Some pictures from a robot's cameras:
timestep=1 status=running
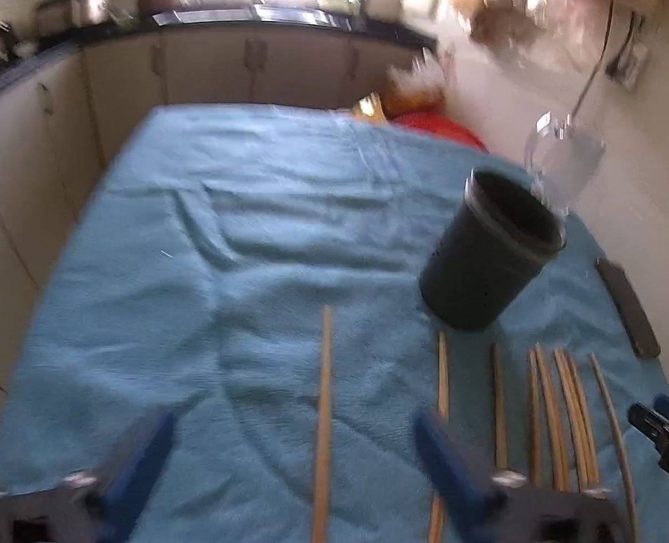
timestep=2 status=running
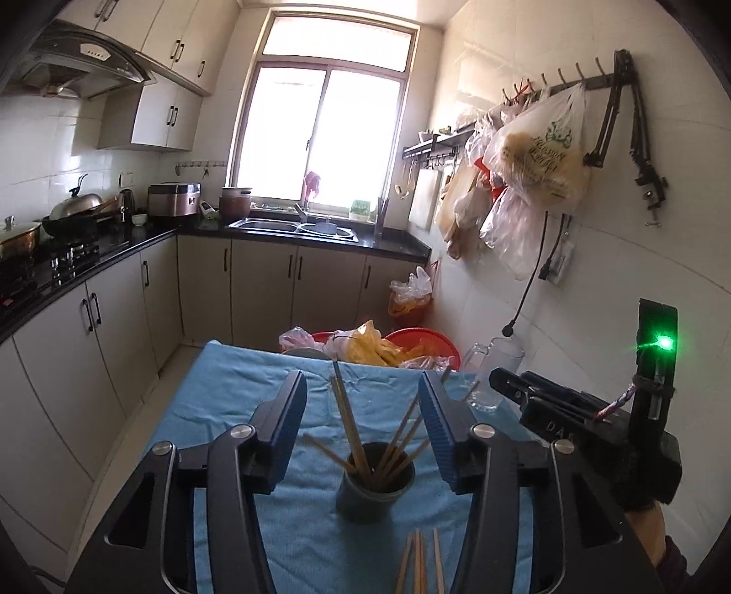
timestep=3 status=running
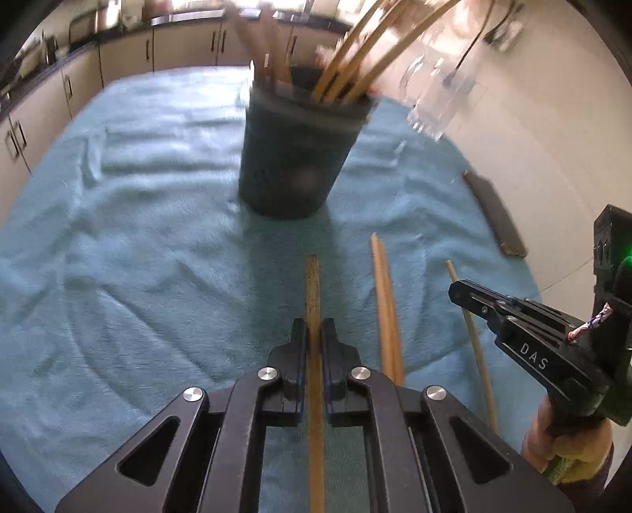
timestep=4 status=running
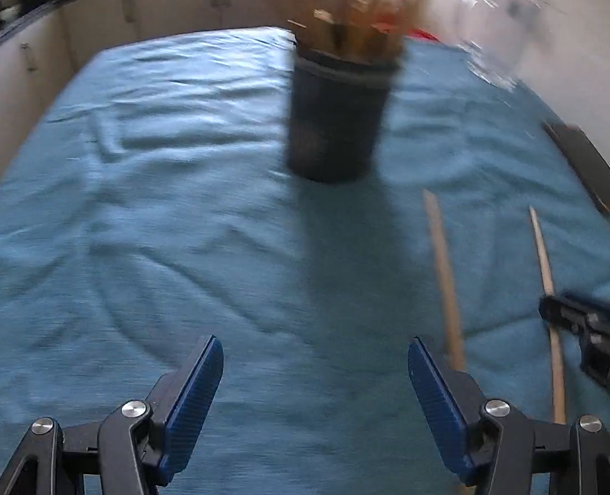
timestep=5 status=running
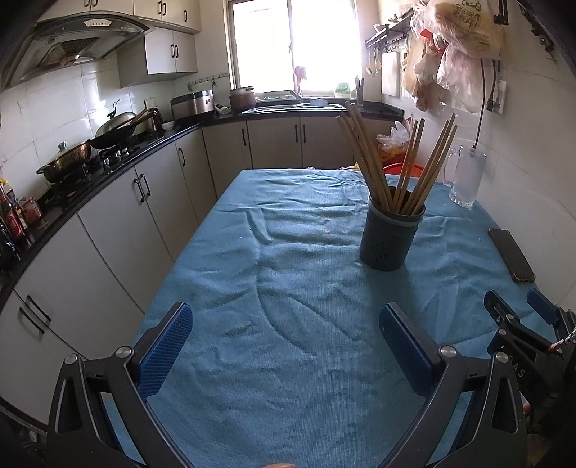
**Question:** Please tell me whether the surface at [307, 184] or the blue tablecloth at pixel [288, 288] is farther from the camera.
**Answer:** The surface at [307, 184].

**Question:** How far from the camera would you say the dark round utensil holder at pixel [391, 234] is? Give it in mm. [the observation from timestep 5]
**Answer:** 260 mm.

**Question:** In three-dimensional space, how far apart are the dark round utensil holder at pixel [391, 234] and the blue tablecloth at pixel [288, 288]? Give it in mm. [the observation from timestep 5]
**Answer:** 151 mm.

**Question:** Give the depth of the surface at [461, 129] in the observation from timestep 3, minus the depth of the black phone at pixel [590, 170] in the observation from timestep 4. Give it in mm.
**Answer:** 189 mm.

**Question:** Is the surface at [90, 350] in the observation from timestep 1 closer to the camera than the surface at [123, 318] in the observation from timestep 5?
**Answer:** Yes.

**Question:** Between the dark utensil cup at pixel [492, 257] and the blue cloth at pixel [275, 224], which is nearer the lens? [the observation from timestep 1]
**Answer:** The dark utensil cup.

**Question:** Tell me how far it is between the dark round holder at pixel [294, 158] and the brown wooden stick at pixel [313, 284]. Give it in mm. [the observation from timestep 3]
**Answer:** 77 mm.

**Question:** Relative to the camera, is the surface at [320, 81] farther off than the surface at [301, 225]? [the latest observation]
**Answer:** Yes.

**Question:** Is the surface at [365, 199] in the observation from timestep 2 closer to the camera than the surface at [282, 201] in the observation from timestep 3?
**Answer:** No.

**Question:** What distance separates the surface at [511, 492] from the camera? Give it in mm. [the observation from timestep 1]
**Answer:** 62 mm.

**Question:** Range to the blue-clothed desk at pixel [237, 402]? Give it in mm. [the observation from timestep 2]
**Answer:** 440 mm.

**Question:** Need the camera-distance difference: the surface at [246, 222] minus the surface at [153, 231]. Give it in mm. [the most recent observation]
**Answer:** -605 mm.

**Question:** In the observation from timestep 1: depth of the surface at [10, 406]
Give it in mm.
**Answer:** 125 mm.

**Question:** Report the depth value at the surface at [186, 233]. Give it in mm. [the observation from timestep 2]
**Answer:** 1292 mm.

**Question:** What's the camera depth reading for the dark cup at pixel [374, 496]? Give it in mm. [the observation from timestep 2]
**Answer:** 249 mm.

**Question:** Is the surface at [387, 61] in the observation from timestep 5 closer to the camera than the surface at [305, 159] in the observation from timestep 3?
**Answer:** No.

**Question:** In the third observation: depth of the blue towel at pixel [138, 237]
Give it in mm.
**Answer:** 141 mm.

